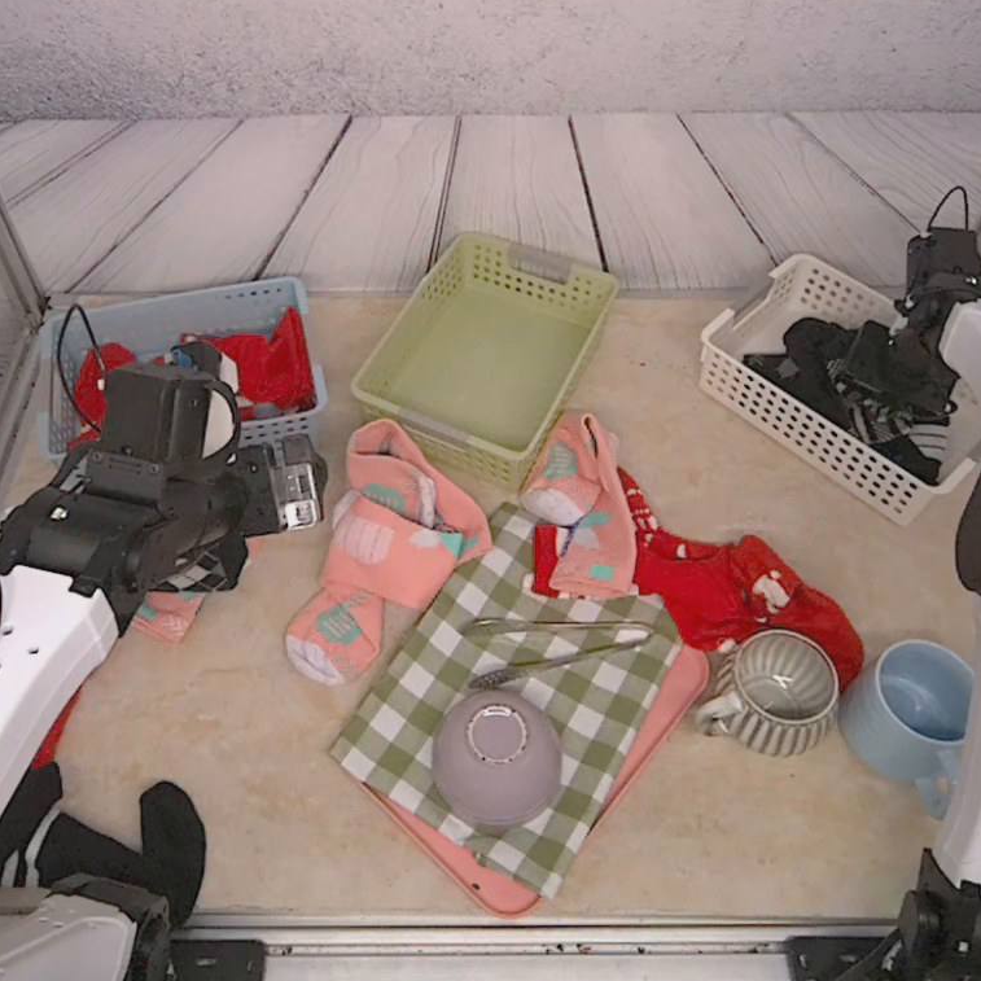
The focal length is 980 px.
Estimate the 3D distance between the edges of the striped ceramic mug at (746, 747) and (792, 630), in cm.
11.8
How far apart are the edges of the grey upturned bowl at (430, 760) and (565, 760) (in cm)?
11.5
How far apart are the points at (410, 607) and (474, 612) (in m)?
0.065
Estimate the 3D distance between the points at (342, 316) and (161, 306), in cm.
22.1
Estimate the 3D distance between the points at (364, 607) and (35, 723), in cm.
49.0
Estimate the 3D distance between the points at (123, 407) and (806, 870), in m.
0.668
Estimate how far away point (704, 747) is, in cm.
86.8
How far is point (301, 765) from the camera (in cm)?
86.4
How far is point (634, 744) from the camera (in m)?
0.864
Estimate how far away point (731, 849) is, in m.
0.820
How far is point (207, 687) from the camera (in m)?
0.914
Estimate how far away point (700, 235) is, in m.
1.207
